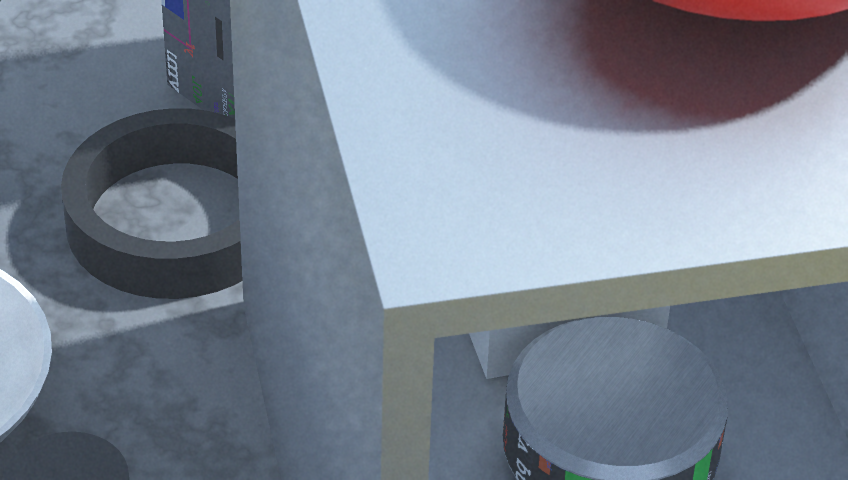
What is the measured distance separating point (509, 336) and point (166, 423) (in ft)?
0.47

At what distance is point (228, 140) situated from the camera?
981 mm

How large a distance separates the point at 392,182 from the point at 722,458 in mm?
334

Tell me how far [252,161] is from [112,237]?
13.4 cm

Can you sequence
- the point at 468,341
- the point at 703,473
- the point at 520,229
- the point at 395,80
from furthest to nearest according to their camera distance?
the point at 468,341 → the point at 703,473 → the point at 395,80 → the point at 520,229

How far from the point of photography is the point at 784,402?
2.908 feet

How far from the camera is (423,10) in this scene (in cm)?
62.5

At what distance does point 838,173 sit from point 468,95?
101 mm

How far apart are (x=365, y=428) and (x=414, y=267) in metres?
0.07

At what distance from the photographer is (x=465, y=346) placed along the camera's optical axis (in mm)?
904

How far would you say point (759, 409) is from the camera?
2.898ft

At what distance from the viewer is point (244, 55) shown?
0.80m

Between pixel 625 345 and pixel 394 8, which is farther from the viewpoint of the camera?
pixel 625 345

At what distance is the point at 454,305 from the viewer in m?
0.54

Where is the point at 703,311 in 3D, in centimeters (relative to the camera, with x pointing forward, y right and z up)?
(92.2, 11.7, -3.0)

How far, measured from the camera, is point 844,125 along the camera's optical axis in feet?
1.95

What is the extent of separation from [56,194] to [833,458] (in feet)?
1.19

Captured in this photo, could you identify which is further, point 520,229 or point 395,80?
point 395,80

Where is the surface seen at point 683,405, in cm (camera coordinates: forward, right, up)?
(83.7, 9.9, -6.3)

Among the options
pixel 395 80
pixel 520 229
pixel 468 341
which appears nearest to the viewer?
pixel 520 229

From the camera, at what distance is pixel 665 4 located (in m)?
0.61

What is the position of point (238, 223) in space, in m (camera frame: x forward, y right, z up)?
(0.937, -0.079, 0.007)
